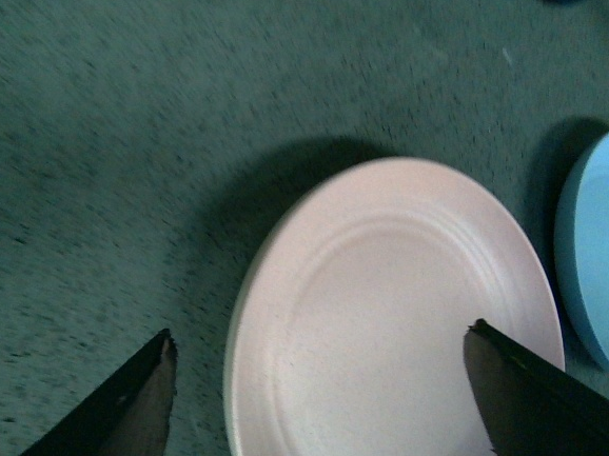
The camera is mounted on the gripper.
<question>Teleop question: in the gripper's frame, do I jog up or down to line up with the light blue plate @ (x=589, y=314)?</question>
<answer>down</answer>
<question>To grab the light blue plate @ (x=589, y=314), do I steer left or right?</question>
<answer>right</answer>
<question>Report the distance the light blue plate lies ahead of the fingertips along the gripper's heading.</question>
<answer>roughly 172 millimeters</answer>
